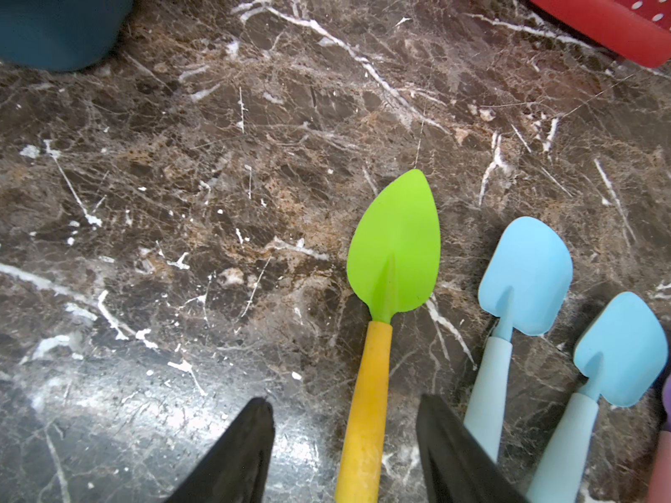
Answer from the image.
Prompt: If the robot picked up the pink handle near (669, 484), which way would it have to carry it in the image to reach the blue shovel near (527, 278), down or up?
a. down
b. up
Response: b

Prompt: To end up at the blue shovel near (527, 278), should the pink handle near (669, 484) be nudged left or right?
a. left
b. right
Response: a

Prompt: In this image, would the green shovel near (393, 259) be right or left of the blue shovel near (527, 278)?
a. left
b. right
Response: a

Prompt: The green shovel near (393, 259) is the goal: which vertical direction on screen gets the pink handle near (669, 484) there?
a. up
b. down
Response: a

